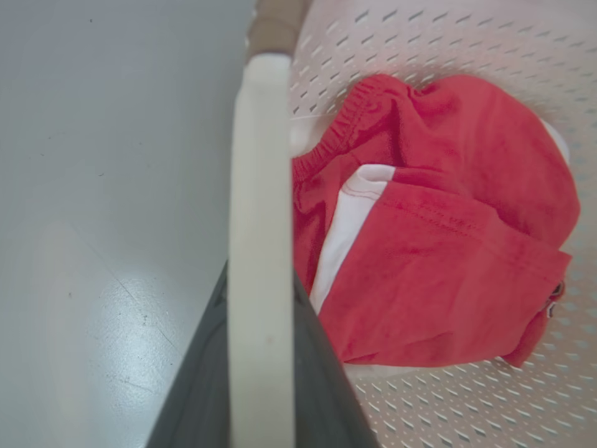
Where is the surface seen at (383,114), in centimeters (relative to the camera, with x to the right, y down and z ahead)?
(4.4, -5.7, 16.3)

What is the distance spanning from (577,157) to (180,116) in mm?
248

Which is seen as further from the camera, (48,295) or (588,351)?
(588,351)

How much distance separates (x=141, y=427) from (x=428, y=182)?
23.2 centimetres

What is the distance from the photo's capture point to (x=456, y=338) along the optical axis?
0.174 meters

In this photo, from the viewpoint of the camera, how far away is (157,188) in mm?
184

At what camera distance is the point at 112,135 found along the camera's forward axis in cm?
17.2

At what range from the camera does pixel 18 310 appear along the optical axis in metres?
0.161

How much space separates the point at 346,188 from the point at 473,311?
9.6 centimetres

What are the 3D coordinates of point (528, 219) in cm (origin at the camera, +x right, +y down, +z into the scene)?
(13.0, -0.3, 18.8)

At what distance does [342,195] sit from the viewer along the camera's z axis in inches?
6.18

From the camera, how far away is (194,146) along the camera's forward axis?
18.9 centimetres

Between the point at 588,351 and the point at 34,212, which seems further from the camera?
the point at 588,351

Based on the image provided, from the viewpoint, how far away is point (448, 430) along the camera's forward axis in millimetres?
199

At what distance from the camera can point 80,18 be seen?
15.9cm

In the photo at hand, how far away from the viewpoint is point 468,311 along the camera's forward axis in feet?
0.559

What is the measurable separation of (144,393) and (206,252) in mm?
101

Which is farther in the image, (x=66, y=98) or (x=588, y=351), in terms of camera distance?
(x=588, y=351)

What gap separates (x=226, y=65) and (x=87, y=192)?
0.120 meters

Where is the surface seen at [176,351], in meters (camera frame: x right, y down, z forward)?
(-0.081, 0.085, 0.195)

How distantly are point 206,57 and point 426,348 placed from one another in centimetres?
21.8
